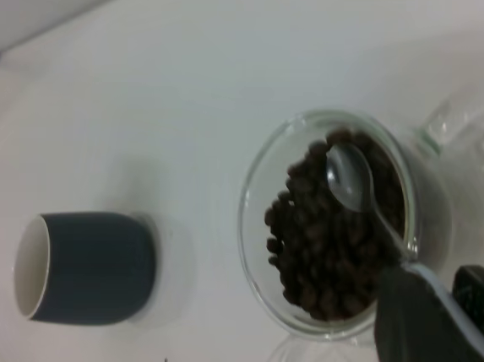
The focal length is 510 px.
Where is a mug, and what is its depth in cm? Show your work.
Position in the image: (84, 267)
Edge pixels: (14, 268), (154, 268)
Span in pixels = 154 - 14 = 140 px
Real span ≈ 11.0 cm
Depth = focal length * real span / span in pixels = 510 * 11.0 / 140 = 40.1 cm
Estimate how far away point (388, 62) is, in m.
0.271
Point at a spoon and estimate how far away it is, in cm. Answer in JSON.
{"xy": [349, 174], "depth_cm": 19.0}
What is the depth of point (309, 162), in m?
0.216
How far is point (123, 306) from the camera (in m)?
0.399
